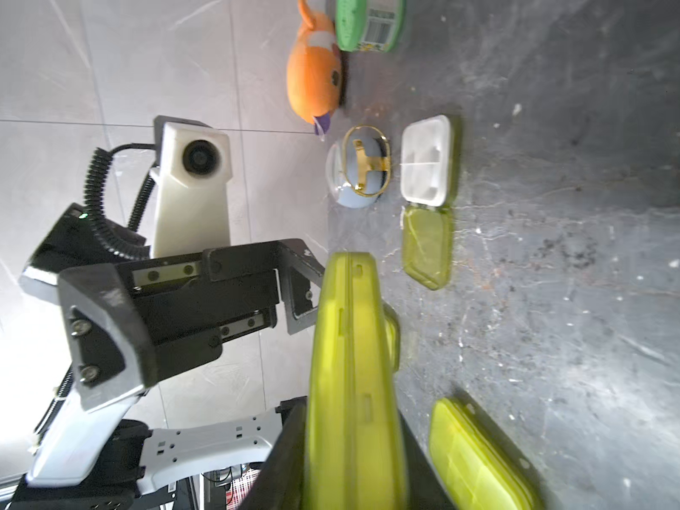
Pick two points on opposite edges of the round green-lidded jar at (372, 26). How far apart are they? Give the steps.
Real span ≈ 7.4 cm
Endpoints: (335, 26), (401, 26)
Apparent span = 401 − 335 = 66 px
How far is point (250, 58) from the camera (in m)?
0.600
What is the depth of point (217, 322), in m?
0.195
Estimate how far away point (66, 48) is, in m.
0.510
